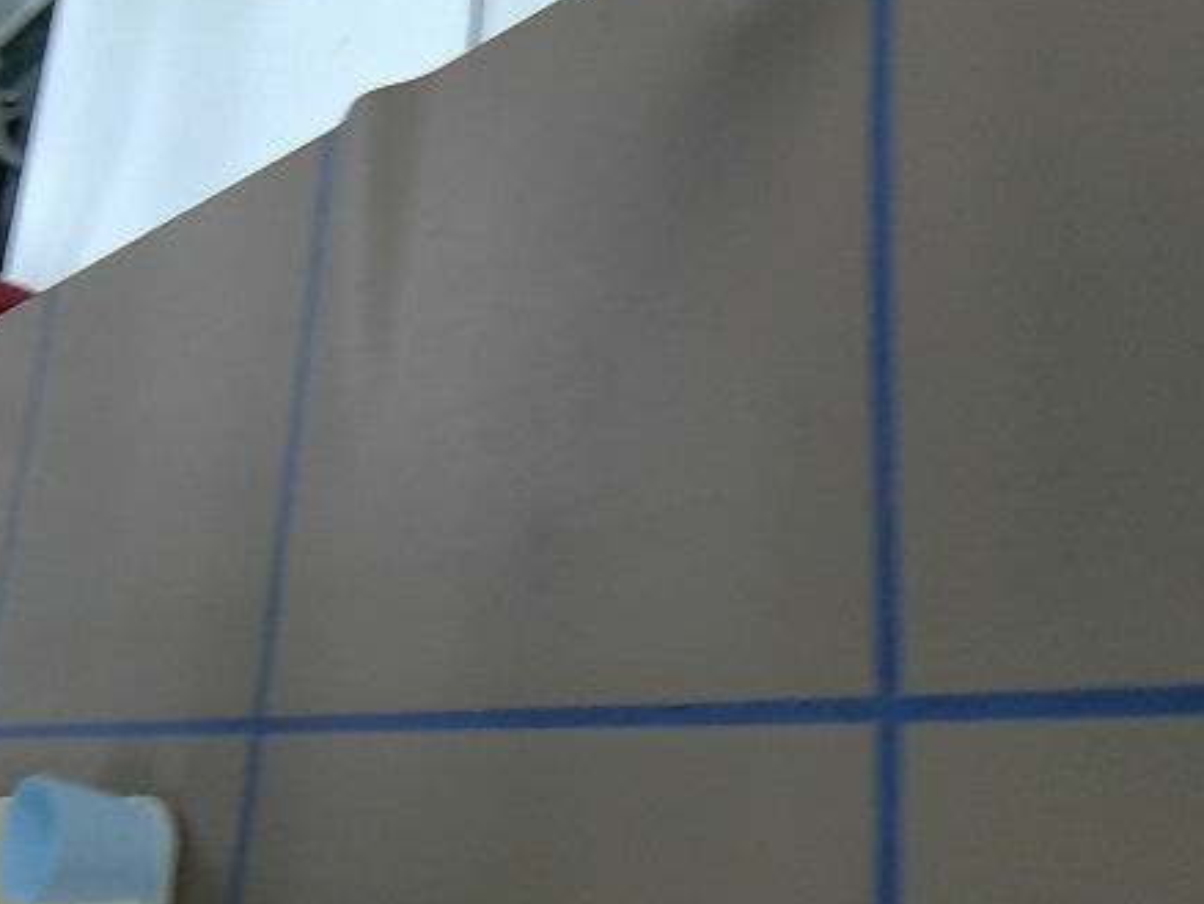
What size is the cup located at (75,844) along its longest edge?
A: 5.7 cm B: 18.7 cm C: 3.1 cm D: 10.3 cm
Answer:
D
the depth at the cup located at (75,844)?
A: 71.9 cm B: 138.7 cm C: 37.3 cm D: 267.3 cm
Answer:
A
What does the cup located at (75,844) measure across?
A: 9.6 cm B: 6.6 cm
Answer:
B
